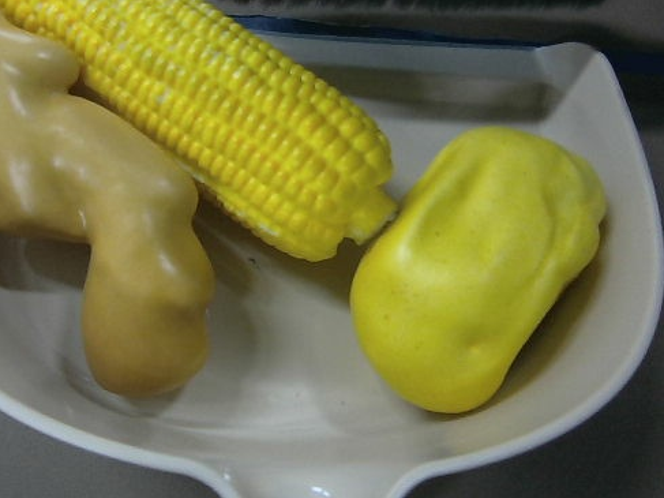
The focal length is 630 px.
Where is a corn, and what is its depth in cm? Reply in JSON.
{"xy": [289, 156], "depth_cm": 17.6}
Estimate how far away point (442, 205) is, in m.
0.174
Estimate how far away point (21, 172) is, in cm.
17.4
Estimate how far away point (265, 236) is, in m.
0.188
